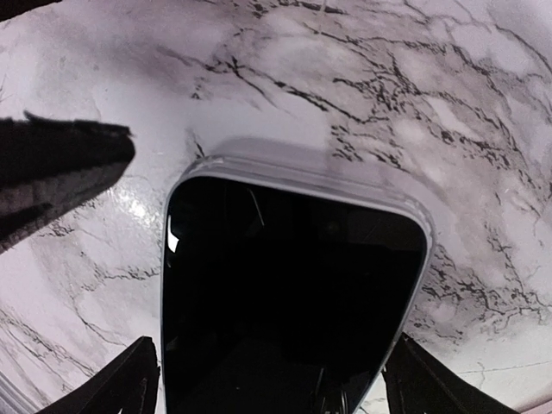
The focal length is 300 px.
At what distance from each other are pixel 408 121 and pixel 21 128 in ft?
0.294

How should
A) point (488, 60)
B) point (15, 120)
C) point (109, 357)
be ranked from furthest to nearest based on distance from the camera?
point (109, 357) → point (15, 120) → point (488, 60)

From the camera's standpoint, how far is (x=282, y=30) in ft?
0.253

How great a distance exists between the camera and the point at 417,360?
7.1 cm

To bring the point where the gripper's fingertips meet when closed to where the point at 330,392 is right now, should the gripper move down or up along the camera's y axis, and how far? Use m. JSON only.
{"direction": "down", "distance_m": 0.018}

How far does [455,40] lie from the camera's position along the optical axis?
0.071 meters

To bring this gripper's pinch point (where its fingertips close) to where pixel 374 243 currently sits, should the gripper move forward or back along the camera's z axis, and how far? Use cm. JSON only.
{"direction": "back", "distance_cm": 1.8}

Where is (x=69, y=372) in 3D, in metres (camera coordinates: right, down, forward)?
(-0.115, 0.097, 0.126)

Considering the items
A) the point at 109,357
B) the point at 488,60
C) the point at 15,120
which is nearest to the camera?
the point at 488,60

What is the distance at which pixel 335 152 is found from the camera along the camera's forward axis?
0.084 metres

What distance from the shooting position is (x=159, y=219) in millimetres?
95

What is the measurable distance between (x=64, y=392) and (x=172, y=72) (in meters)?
0.199

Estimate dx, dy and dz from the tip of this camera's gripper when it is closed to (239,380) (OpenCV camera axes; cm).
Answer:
(-1.2, 1.2, 0.2)

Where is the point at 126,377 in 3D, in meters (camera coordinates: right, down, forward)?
(-0.040, 0.049, 0.068)

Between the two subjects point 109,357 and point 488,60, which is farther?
point 109,357

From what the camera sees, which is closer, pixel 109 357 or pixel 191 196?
pixel 191 196

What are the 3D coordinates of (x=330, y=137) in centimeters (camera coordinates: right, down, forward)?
(1.8, -1.9, 8.3)

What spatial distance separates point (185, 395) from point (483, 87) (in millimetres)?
153

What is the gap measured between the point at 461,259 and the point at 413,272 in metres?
0.027

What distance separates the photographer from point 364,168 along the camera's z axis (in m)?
0.084

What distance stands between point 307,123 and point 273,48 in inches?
0.97

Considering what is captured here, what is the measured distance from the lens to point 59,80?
0.287ft

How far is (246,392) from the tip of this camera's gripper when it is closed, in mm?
21

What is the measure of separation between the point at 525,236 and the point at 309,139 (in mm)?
90

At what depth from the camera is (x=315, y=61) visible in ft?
0.258

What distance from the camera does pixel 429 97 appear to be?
0.252 ft
